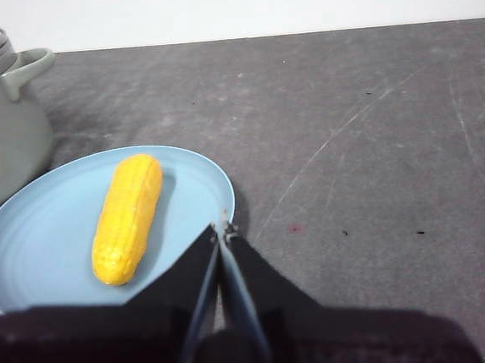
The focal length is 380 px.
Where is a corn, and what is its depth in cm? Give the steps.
Pixel: (125, 218)
Edges: (101, 212), (150, 225)
Size in pixels = sqrt((150 - 101)^2 + (225 - 212)^2) = 51 px
Physical size: about 3.8 cm
Distance from the camera = focal length * physical size / size in pixels = 380 * 3.8 / 51 = 28.3 cm
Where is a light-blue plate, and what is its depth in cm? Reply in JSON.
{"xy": [31, 253], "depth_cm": 30.3}
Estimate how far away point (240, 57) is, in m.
0.65
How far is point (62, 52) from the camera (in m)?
0.81
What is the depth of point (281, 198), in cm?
33.1
